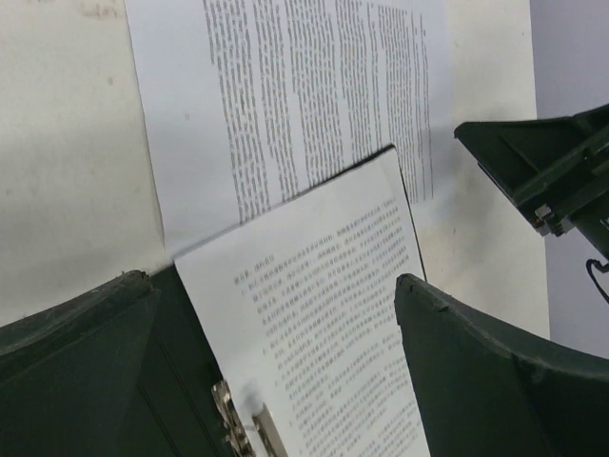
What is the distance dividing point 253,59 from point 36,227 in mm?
154

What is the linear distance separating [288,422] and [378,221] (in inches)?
6.45

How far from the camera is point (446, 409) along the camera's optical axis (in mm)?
102

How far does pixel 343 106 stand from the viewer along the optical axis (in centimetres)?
30.4

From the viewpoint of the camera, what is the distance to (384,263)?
338 mm

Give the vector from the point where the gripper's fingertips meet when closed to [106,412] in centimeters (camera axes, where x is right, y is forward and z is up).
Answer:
(-4.2, -4.0, -3.1)

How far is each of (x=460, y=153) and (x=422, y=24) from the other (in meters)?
0.13

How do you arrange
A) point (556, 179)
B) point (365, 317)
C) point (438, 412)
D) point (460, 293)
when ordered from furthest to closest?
1. point (460, 293)
2. point (365, 317)
3. point (556, 179)
4. point (438, 412)

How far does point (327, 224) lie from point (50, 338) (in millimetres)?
227

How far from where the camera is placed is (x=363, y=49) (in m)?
0.31

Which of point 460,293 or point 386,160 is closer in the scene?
point 386,160

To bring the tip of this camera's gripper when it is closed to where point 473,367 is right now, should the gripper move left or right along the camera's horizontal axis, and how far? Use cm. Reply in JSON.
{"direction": "right", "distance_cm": 4.7}

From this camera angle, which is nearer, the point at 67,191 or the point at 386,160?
the point at 67,191

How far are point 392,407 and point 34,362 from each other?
33.8cm

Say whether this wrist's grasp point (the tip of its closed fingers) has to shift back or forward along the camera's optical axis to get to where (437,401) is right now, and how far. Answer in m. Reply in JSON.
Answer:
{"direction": "back", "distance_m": 0.040}

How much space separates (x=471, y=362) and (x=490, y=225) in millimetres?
412

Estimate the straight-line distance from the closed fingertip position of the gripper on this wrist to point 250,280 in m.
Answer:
0.11

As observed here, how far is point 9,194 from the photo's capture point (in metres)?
0.17

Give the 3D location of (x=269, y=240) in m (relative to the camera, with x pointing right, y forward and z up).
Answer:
(-0.022, 0.265, -0.008)

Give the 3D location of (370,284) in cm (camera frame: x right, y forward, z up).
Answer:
(5.2, 32.7, -4.4)

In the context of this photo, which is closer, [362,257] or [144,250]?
[144,250]

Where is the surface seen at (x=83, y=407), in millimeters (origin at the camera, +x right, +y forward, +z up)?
(-54, 96, -43)

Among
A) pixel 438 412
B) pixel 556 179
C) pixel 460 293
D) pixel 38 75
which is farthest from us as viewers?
pixel 460 293

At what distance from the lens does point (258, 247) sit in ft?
0.85

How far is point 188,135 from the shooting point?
0.23m

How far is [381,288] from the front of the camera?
33.5cm

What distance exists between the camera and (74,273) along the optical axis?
0.19 metres
